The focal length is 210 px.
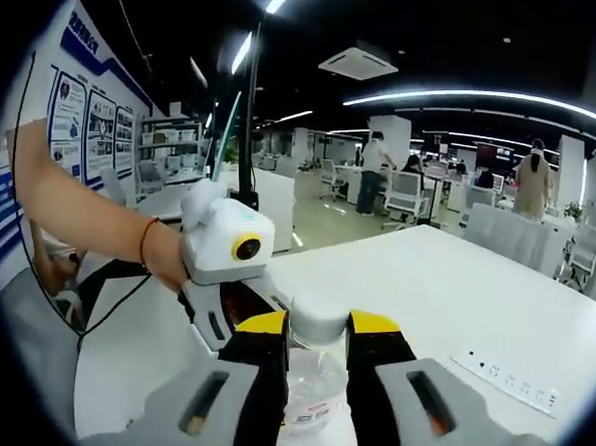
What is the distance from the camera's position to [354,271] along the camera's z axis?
19.25 inches

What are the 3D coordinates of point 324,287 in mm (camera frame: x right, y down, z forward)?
(54, 135, 427)

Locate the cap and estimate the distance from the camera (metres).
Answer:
(316, 318), 0.098 metres

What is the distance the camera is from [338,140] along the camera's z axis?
17.148 feet

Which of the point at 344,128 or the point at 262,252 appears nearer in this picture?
the point at 262,252

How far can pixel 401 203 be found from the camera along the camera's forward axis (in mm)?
2586

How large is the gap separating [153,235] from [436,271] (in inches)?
23.81

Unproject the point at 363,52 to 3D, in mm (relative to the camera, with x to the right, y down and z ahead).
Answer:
(806, -2209, 1973)

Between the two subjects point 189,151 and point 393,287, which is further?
point 189,151

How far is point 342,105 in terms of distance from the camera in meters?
4.873

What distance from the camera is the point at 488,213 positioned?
654 mm

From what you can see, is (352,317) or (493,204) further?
(493,204)

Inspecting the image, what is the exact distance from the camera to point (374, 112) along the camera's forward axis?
488.1cm

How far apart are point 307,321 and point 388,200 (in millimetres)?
2935

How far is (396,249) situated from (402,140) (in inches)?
200.26

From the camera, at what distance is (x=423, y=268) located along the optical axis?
1.606 feet

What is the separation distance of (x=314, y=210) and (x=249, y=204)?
10.779ft

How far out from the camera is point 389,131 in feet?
15.336
